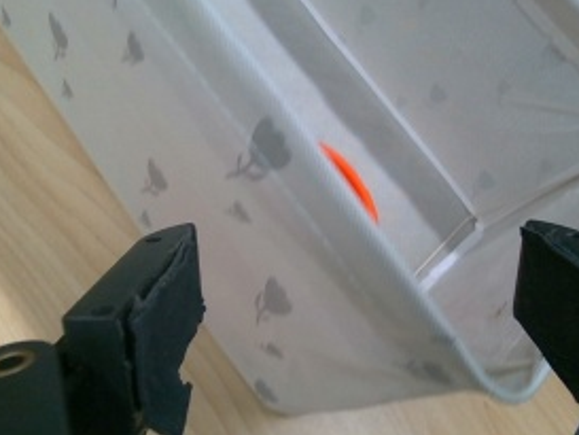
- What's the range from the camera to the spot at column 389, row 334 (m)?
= 0.163
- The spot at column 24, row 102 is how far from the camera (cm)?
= 33.0
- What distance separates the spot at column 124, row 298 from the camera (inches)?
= 2.8
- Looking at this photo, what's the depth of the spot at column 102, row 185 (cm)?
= 32.5
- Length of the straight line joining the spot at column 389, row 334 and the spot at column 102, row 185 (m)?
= 0.239
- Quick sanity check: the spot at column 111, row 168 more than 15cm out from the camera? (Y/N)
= Y
